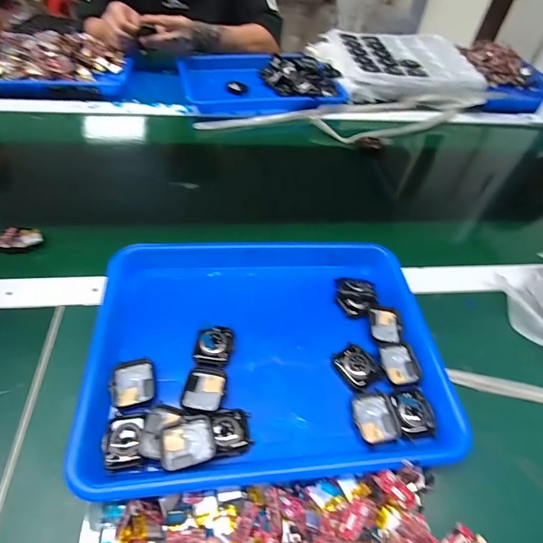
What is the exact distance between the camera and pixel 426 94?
0.755m

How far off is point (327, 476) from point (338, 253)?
9.86 inches

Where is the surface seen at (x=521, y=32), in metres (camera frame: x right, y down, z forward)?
(0.920, -0.879, 1.311)

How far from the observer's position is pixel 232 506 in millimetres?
280

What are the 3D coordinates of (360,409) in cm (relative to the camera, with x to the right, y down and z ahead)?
(8.1, 12.6, 32.6)

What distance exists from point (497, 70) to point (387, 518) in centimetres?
99.9

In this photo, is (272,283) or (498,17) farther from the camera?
(498,17)

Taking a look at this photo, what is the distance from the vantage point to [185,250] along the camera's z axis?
420 mm

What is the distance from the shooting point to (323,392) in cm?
33.4

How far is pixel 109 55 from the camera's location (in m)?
0.778

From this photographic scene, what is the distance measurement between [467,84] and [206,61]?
0.564m

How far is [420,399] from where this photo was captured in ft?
1.092

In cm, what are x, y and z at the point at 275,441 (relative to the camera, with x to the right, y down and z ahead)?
(0.4, 14.7, 30.7)

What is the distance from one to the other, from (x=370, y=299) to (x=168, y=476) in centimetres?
25.8

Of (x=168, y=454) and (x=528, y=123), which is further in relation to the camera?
(x=528, y=123)

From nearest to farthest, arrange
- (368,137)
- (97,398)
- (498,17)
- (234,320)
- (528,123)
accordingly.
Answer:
1. (97,398)
2. (234,320)
3. (368,137)
4. (528,123)
5. (498,17)

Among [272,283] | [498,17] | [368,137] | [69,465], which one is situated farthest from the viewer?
[498,17]

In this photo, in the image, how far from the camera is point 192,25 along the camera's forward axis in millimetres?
770

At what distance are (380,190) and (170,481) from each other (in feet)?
5.698

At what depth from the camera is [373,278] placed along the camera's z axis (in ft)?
1.396

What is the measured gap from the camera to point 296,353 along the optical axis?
14.16 inches

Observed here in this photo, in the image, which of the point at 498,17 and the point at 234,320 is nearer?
the point at 234,320

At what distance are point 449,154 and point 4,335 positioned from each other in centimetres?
165.3
